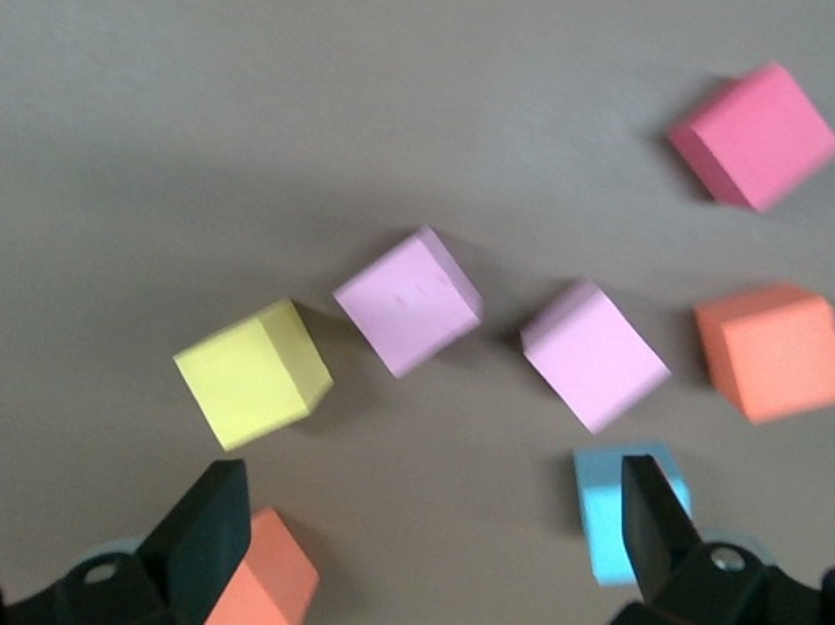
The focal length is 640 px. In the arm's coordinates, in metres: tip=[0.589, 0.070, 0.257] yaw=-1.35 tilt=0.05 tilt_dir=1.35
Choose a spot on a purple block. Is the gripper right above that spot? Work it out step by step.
Purple block: at (581, 342)
Spot straight below the gripper: (474, 298)
Error right in the image: about 0.062 m
Error up in the image: about -0.023 m
Image right, in the arm's axes = (cos(yaw), sin(yaw)) = (cos(-1.35), sin(-1.35)) = (0.219, -0.976)
Image up, in the arm's axes = (-sin(yaw), cos(yaw)) = (0.976, 0.219)
Move = error right * image right + error up * image up = 0.062 * (0.219, -0.976) + (-0.023) * (0.976, 0.219) = (-0.009, -0.066) m
New position = tip + move = (0.589, 0.070) + (-0.009, -0.066) = (0.580, 0.004) m
Distance to move = sqrt((-0.009)^2 + (-0.066)^2) = 0.067 m
Lined up (within 0.02 m)? 0.067 >= 0.02, so no
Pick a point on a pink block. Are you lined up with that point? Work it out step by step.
Pink block: at (757, 140)
Spot straight below the gripper: (474, 298)
Error right in the image: about 0.160 m
Error up in the image: about 0.092 m
Image right, in the arm's axes = (cos(yaw), sin(yaw)) = (cos(-1.35), sin(-1.35)) = (0.219, -0.976)
Image up, in the arm's axes = (-sin(yaw), cos(yaw)) = (0.976, 0.219)
Move = error right * image right + error up * image up = 0.160 * (0.219, -0.976) + 0.092 * (0.976, 0.219) = (0.125, -0.136) m
New position = tip + move = (0.589, 0.070) + (0.125, -0.136) = (0.714, -0.066) m
Distance to move = sqrt(0.125^2 + (-0.136)^2) = 0.185 m
Lined up (within 0.02 m)? 0.185 >= 0.02, so no
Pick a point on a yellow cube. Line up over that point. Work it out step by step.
Yellow cube: at (256, 378)
Spot straight below the gripper: (474, 298)
Error right in the image: about -0.130 m
Error up in the image: about -0.045 m
Image right, in the arm's axes = (cos(yaw), sin(yaw)) = (cos(-1.35), sin(-1.35)) = (0.219, -0.976)
Image up, in the arm's axes = (-sin(yaw), cos(yaw)) = (0.976, 0.219)
Move = error right * image right + error up * image up = -0.130 * (0.219, -0.976) + (-0.045) * (0.976, 0.219) = (-0.072, 0.117) m
New position = tip + move = (0.589, 0.070) + (-0.072, 0.117) = (0.517, 0.187) m
Distance to move = sqrt((-0.072)^2 + 0.117^2) = 0.137 m
Lined up before moving (within 0.02 m)? 0.137 >= 0.02, so no
